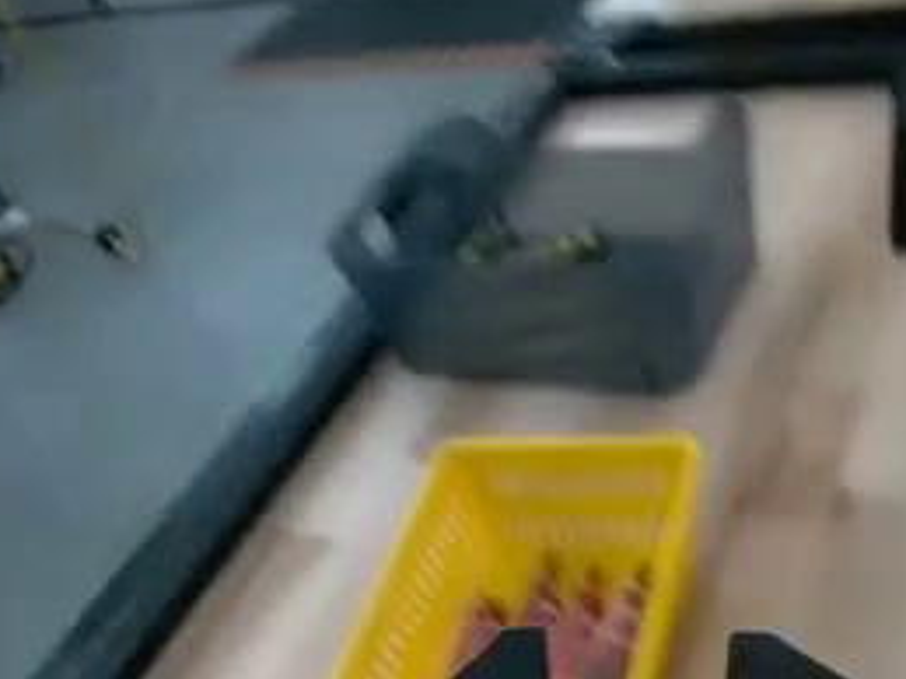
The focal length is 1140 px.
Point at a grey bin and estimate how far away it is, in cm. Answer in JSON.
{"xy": [610, 327], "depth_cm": 51.9}
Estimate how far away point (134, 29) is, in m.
3.871
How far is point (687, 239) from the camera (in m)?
0.497
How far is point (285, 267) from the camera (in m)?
2.486
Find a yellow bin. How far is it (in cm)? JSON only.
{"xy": [585, 502], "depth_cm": 47.0}
